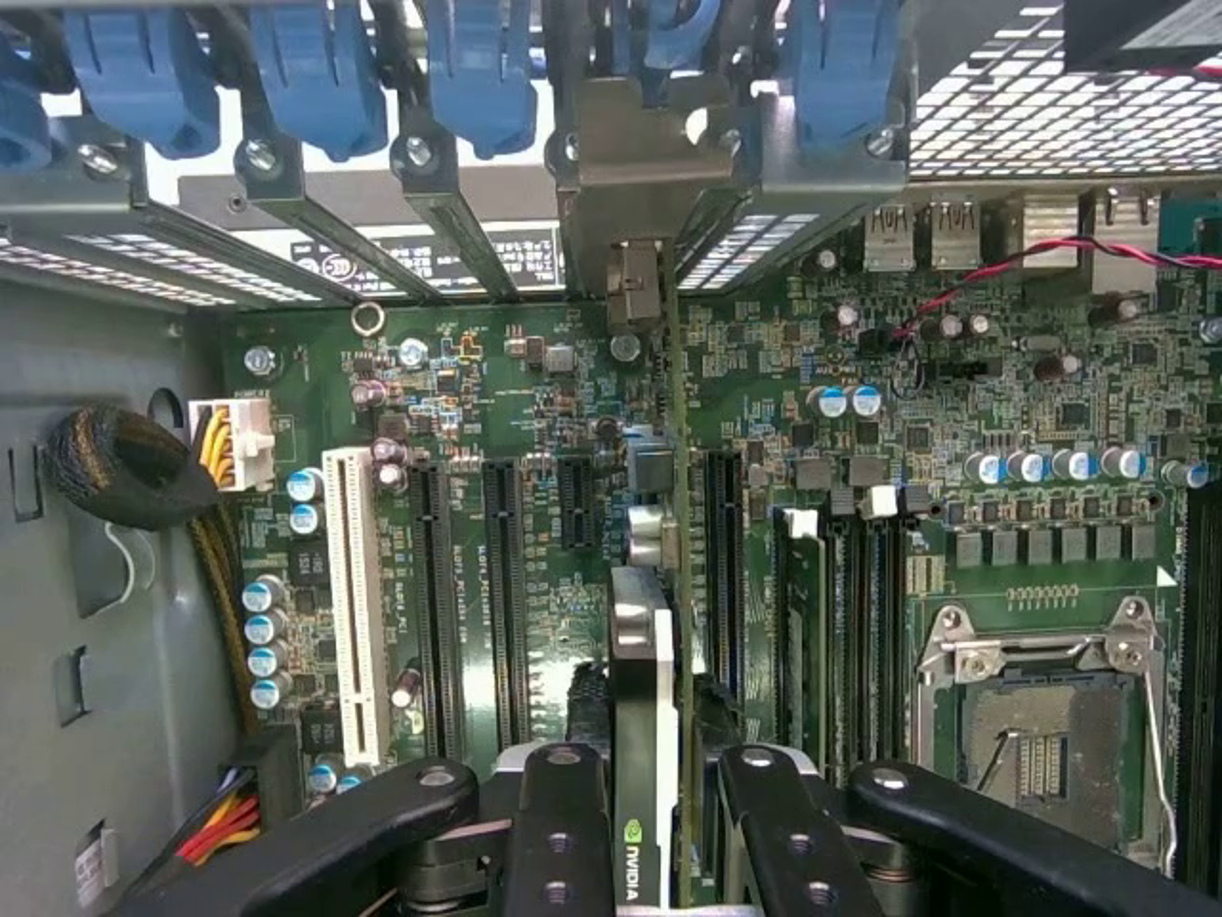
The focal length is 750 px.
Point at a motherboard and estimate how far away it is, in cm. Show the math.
Position in the image: (923, 530)
Edge pixels: (243, 555), (1184, 570)
Span in the image = √((1184 - 243)² + (570 - 555)²) = 941 px
Physical span ≈ 27.5 cm
Distance = focal length · physical span / span in the image = 750 · 27.5 / 941 = 21.9 cm
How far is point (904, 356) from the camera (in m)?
0.212
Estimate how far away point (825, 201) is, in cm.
10.7
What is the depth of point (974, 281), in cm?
20.8
